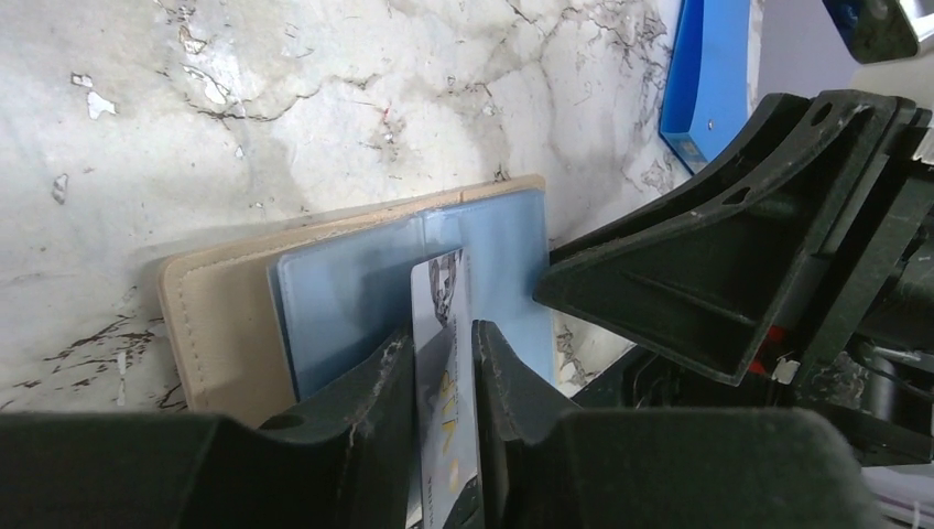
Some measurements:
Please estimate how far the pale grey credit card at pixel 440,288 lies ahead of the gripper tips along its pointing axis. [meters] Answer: 0.009 metres
